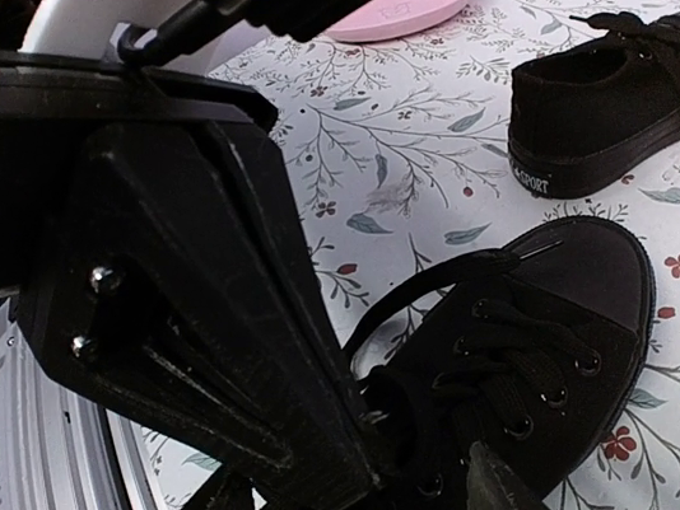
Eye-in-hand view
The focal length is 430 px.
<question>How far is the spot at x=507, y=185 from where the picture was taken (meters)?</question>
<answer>0.240</answer>
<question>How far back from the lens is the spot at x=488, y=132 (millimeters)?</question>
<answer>274</answer>
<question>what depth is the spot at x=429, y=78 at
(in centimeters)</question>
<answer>34.1</answer>
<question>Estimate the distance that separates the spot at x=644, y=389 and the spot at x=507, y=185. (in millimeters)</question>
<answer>140</answer>
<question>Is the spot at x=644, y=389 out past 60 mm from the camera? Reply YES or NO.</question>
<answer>YES.</answer>
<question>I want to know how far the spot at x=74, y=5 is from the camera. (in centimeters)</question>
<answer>6.4</answer>
